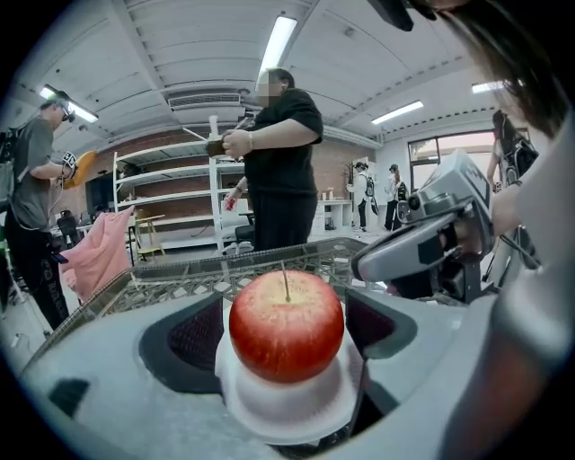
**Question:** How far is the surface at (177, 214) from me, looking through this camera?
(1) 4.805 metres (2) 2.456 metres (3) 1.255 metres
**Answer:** 2

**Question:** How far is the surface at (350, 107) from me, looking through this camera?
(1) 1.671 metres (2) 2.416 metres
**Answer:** 2

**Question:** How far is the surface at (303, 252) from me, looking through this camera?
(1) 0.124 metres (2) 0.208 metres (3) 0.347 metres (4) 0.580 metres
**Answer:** 3

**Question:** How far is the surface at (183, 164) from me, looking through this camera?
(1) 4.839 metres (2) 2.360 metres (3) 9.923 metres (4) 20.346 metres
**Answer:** 2

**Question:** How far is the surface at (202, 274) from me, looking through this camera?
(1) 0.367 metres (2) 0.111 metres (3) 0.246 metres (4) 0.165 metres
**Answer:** 3

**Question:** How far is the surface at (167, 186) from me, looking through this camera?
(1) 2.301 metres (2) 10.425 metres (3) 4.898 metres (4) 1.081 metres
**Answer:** 1

